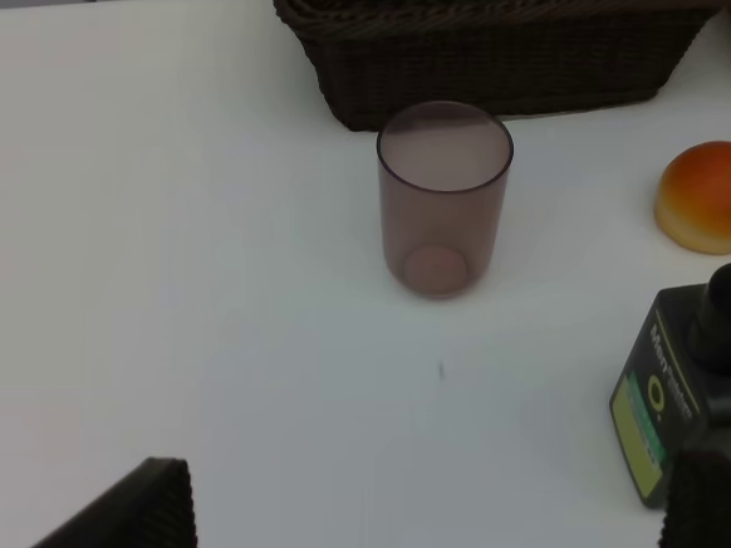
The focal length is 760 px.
Question: how far is the pinkish cup in front of gripper along the direction its pointing
Tell me briefly.
Answer: The pinkish cup is 24 centimeters ahead.

